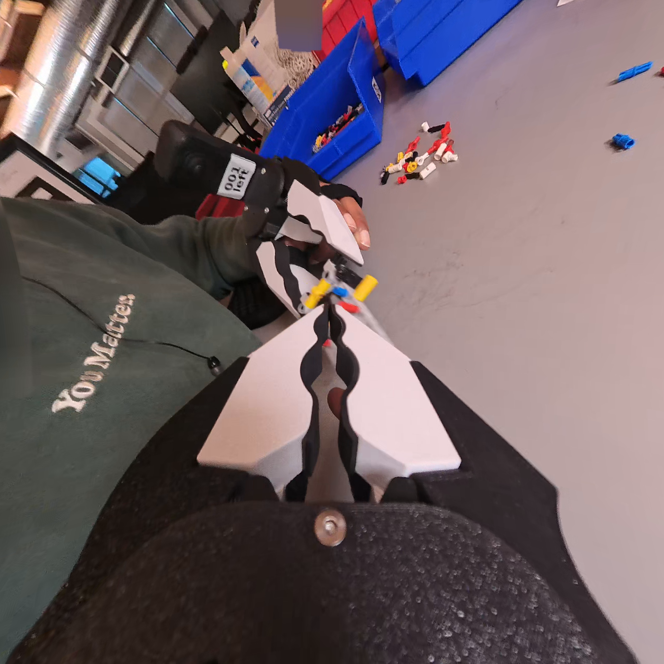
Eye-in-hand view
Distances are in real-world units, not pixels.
As the crow flies, the spot at pixel (640, 209) to the spot at pixel (247, 461) is 9.2 inches.
Judging by eye, the spot at pixel (548, 90) is 9.9 inches from the camera.
In camera coordinates, the spot at pixel (88, 83) has a depth of 167.5 inches.
Seen from the camera, the spot at pixel (574, 488) lies at a depth of 4.7 inches.
The spot at pixel (417, 367) sits 3.6 inches from the camera.
